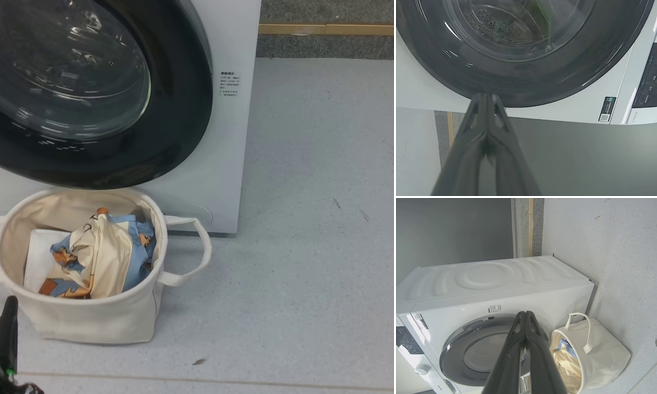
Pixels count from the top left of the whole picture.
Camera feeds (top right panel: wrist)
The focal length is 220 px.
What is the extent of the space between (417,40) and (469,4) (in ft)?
0.45

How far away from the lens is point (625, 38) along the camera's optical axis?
0.44 m

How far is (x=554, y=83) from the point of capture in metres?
0.48

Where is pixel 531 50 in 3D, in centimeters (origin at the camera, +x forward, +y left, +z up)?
(48.2, -1.3, 10.4)

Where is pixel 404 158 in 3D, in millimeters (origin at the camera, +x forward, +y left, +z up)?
(983, 572, -290)

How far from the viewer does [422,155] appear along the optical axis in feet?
3.96

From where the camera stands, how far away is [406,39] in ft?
1.37

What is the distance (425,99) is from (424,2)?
25.2 centimetres

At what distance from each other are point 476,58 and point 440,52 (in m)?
0.08

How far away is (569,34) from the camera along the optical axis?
1.538 feet

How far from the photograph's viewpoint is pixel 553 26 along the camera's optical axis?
0.47 metres

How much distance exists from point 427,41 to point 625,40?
397 mm

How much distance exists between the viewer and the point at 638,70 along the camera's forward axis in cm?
50.8

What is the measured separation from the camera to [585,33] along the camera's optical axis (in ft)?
1.50

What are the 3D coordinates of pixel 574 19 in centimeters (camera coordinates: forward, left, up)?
(45.8, -10.0, 16.2)

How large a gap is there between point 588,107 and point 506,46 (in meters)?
0.24

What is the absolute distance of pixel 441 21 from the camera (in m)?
0.42

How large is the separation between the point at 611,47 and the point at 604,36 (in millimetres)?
26
